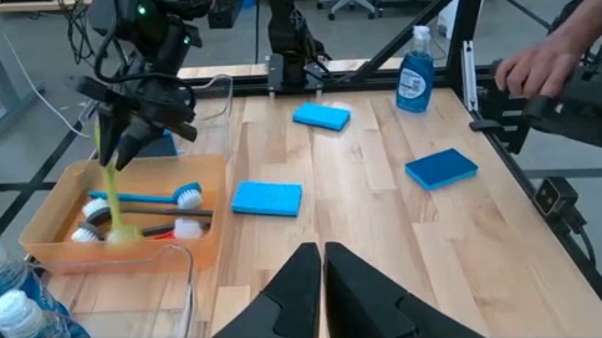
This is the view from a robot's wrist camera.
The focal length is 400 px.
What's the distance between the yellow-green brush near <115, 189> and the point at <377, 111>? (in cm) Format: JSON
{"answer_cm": 55.5}
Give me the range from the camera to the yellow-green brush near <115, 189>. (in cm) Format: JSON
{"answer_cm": 54.3}
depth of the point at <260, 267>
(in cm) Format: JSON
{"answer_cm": 53.7}
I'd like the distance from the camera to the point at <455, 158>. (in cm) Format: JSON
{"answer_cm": 71.1}
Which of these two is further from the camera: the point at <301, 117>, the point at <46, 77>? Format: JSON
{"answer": "point at <46, 77>"}
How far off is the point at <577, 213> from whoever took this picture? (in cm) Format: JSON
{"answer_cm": 55.8}
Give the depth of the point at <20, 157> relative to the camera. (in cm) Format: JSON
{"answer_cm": 231.7}
